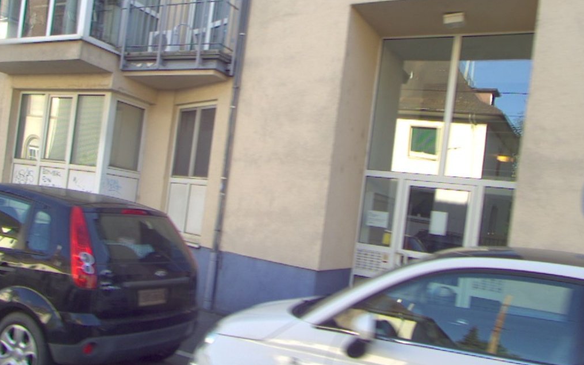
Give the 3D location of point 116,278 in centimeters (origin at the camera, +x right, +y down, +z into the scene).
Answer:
(-126, 67, 398)

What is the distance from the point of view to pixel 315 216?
724cm

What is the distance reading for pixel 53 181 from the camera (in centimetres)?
944

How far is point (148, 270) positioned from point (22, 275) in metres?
0.90

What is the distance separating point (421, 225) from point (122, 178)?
25.4 feet

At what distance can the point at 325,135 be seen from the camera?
727 centimetres

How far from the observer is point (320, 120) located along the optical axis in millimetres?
7342

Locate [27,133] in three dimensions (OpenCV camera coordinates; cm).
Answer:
(-476, -86, 990)

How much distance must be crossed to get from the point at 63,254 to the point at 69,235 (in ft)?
0.44

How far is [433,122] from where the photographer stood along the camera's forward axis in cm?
1234

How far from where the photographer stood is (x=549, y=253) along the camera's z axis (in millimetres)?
6066

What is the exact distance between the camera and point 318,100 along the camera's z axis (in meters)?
7.38

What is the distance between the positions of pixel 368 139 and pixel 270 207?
179cm

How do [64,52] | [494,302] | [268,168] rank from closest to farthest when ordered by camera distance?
[494,302]
[268,168]
[64,52]

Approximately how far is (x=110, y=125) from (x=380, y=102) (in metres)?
4.30

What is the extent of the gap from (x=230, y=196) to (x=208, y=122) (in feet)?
4.50

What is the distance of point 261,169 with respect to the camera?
25.7 ft

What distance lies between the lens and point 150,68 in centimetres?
866

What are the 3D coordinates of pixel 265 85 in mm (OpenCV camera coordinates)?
(-389, -1281, 7929)

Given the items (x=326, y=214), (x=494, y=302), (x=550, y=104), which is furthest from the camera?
(x=326, y=214)

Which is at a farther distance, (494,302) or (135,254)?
(135,254)

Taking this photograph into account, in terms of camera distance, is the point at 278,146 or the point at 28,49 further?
the point at 28,49

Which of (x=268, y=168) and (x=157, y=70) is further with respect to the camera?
(x=157, y=70)
